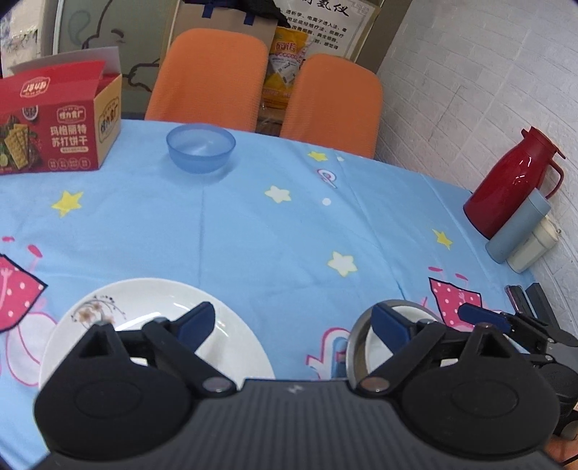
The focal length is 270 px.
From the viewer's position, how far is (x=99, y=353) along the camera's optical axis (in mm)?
69

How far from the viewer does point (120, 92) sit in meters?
0.305

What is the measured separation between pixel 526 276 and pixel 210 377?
71.9 cm

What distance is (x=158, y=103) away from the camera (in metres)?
0.690

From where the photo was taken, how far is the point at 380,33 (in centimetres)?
99.9

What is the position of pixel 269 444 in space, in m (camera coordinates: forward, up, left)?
(0.041, -0.039, 0.006)

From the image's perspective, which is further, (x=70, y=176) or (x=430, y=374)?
(x=70, y=176)

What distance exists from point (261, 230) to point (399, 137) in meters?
0.936

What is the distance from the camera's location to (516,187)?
447mm

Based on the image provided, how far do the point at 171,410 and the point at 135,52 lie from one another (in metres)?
1.508

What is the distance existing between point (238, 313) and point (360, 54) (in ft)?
4.537

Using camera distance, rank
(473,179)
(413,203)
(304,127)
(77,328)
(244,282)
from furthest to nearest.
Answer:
1. (304,127)
2. (473,179)
3. (413,203)
4. (244,282)
5. (77,328)

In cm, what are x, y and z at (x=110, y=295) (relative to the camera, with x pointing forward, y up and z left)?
(16.9, -4.2, 14.7)

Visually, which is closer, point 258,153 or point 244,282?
point 244,282

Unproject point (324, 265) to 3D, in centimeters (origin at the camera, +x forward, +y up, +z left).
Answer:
(31.1, -2.9, -3.0)

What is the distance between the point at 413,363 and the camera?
0.223 ft

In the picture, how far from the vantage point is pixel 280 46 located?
0.960 metres

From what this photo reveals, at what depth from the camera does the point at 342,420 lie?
4.7cm

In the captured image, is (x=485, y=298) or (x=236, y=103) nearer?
(x=485, y=298)

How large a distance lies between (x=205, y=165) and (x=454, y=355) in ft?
1.075

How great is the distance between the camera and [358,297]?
0.967ft

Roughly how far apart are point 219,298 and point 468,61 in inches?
39.97

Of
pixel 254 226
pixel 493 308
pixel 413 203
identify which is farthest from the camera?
pixel 413 203
